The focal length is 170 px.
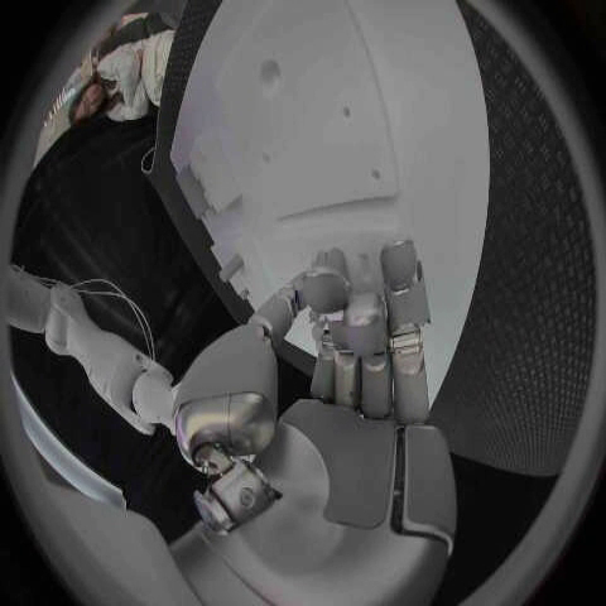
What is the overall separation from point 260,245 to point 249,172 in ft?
0.25

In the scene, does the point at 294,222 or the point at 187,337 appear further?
the point at 187,337

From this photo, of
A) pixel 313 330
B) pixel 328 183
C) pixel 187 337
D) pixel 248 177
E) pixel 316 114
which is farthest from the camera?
pixel 187 337

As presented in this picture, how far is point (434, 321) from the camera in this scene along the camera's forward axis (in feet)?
0.36

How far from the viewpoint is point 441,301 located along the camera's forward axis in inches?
3.88

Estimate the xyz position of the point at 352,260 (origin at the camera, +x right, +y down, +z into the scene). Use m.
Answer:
(0.034, -0.025, 0.121)

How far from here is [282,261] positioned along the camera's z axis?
18.7 cm

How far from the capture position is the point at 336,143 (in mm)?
78

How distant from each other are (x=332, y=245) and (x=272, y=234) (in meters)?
0.08

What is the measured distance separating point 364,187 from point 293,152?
0.164 ft

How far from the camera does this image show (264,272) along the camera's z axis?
225 mm

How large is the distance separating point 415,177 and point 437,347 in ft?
0.38

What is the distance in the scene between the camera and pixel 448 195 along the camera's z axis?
0.207 feet

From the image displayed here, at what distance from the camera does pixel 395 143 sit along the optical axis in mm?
66

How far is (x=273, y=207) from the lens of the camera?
0.14 metres

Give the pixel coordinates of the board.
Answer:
[379,115]

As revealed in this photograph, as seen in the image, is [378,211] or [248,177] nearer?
[378,211]

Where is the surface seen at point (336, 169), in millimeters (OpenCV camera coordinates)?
(17, -63, 88)
